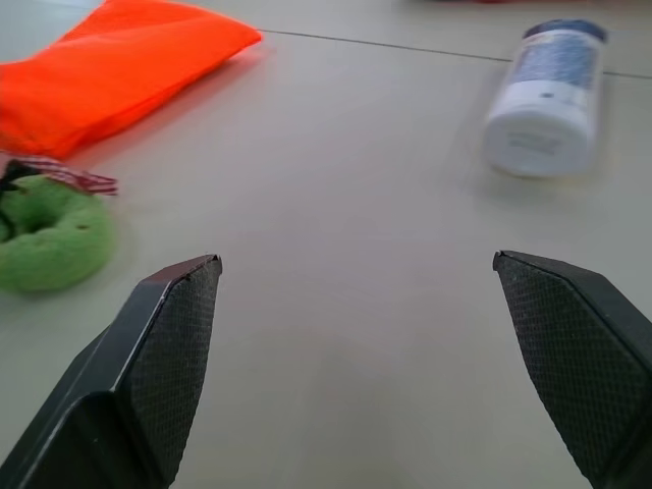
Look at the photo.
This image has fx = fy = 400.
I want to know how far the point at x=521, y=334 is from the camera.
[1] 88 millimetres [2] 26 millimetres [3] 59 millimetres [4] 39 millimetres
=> [1] 88 millimetres
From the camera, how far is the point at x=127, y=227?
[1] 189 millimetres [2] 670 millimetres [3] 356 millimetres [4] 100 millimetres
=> [1] 189 millimetres
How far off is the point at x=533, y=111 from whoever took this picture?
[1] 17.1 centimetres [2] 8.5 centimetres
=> [1] 17.1 centimetres
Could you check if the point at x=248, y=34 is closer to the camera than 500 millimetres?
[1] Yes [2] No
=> [1] Yes
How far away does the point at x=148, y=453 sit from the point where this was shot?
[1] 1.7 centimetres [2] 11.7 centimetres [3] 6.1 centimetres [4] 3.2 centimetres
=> [3] 6.1 centimetres
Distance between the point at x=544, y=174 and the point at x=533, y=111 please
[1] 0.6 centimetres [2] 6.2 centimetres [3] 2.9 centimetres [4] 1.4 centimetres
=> [3] 2.9 centimetres
